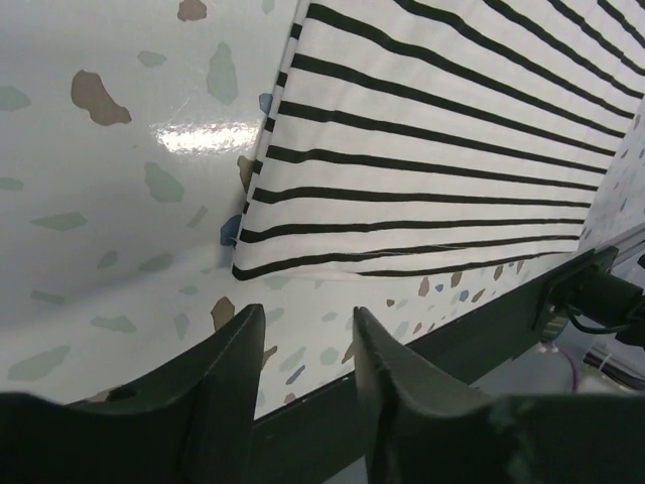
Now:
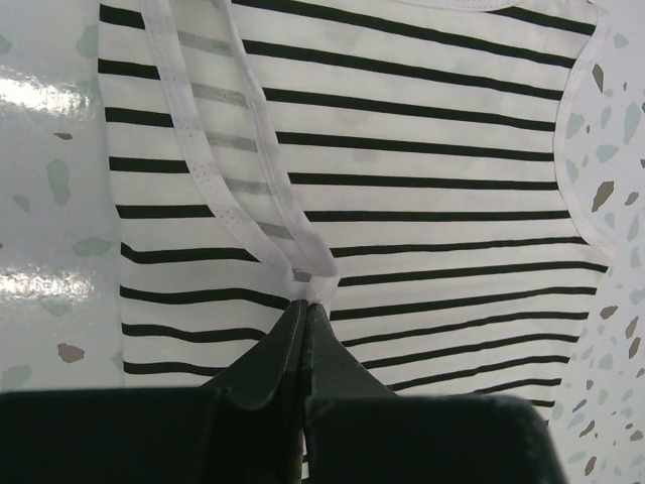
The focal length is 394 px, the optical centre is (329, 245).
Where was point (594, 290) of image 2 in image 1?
out of view
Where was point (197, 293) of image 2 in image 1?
out of view
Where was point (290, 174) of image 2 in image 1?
out of view
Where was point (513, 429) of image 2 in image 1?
on the gripper
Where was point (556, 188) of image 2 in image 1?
out of view
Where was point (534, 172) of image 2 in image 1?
out of view
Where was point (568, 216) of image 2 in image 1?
out of view
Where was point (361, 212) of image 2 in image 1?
out of view
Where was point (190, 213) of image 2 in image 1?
out of view
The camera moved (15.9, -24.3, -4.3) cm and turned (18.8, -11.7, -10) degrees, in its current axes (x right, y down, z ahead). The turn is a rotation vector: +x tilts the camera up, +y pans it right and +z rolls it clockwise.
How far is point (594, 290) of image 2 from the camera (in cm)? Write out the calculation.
In image 1: out of view, so can't triangulate
Estimated depth ≈ 29.4 cm
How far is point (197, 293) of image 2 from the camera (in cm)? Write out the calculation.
In image 1: out of view, so can't triangulate
Estimated depth ≈ 18.7 cm
